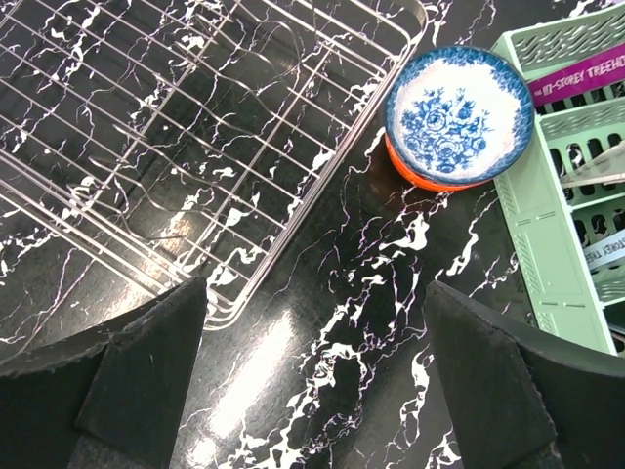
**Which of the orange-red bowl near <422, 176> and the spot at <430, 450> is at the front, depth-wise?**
The orange-red bowl near <422, 176> is the nearer one.

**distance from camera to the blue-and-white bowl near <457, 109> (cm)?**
Roughly 34.5cm from the viewpoint.

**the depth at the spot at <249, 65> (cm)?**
I'd estimate 41.4cm.

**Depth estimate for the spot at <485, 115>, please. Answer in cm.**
Its depth is about 33.5cm.

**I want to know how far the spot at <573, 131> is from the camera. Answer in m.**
0.392m, roughly.

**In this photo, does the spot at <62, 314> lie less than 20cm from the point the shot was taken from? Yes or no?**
No

